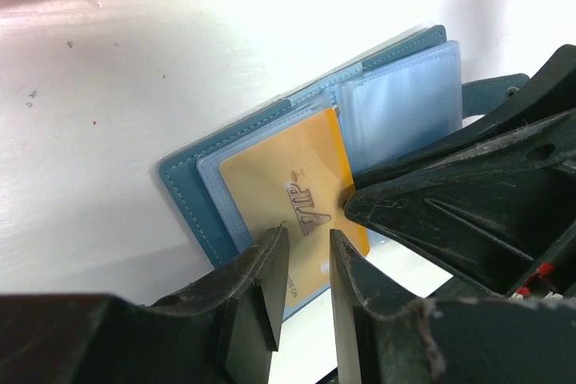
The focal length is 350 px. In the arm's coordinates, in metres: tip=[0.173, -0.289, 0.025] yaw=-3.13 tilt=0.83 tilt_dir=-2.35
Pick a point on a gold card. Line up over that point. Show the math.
Gold card: pixel (288, 179)
Where the gripper would land: (293, 226)
Error right in the picture ≈ -0.002 m
Error up in the picture ≈ 0.023 m
Picture right, in the arm's axes = (cos(yaw), sin(yaw)) = (cos(-3.13), sin(-3.13)) = (-1.000, -0.012)
Picture up, in the arm's axes = (-sin(yaw), cos(yaw)) = (0.012, -1.000)
Move = error right × picture right + error up × picture up = -0.002 × (-1.000, -0.012) + 0.023 × (0.012, -1.000) = (0.002, -0.023) m
Target = tip + move = (0.173, -0.289) + (0.002, -0.023) = (0.175, -0.312) m
Length of the move = √(0.002² + (-0.023)²) = 0.023 m
Lined up already (within 0.02 m)? 0.023 ≥ 0.02, so no
